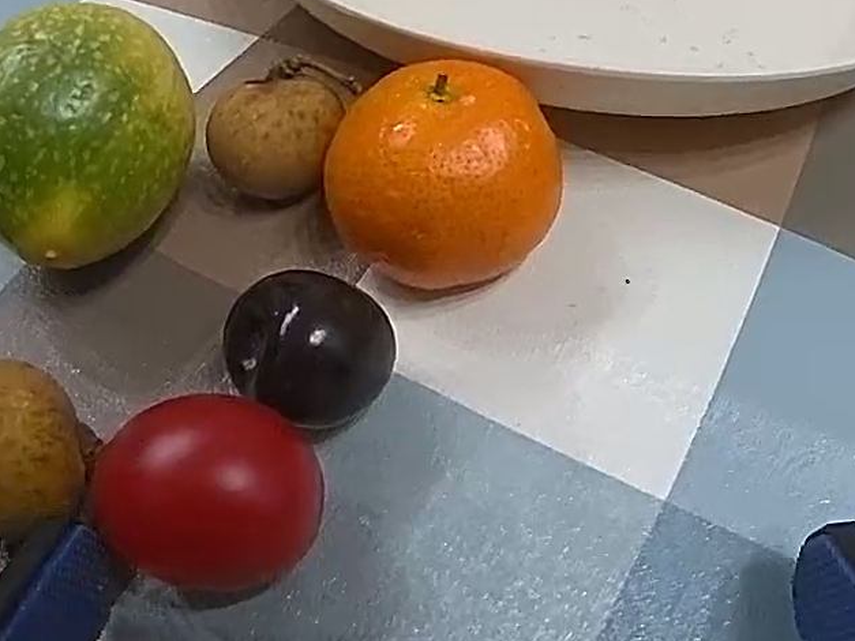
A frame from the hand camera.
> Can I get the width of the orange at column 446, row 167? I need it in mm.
About 39 millimetres, judging by the image.
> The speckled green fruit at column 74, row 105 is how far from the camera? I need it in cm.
It's roughly 12.5 centimetres from the lens.
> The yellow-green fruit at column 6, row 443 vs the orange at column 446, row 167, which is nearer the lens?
I'd say the yellow-green fruit.
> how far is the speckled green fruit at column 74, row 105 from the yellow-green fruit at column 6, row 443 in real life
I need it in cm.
5.5 centimetres or so.
